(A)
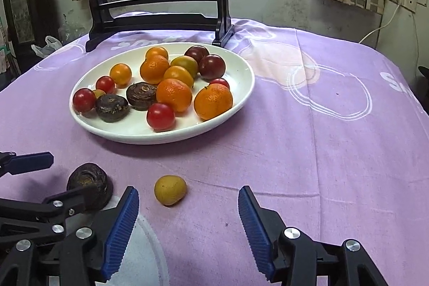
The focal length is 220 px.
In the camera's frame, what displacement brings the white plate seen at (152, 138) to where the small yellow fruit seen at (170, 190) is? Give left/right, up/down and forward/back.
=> 18 millimeters to the right; 42 millimeters down; 22 millimeters back
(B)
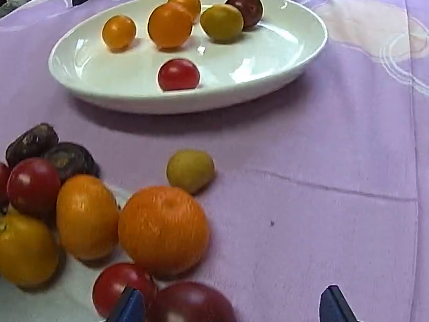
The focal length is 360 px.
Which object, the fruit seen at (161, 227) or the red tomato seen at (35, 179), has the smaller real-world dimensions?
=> The red tomato
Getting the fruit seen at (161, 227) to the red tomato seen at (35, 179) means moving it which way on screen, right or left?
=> Left
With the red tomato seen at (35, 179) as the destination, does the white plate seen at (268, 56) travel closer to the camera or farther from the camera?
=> Closer
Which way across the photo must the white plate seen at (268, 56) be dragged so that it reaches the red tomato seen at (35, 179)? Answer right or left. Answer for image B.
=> Left
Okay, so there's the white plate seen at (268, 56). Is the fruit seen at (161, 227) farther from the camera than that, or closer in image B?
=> Closer
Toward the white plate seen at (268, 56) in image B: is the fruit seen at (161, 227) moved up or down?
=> Up
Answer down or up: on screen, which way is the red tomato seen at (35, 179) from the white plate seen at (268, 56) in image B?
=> Down
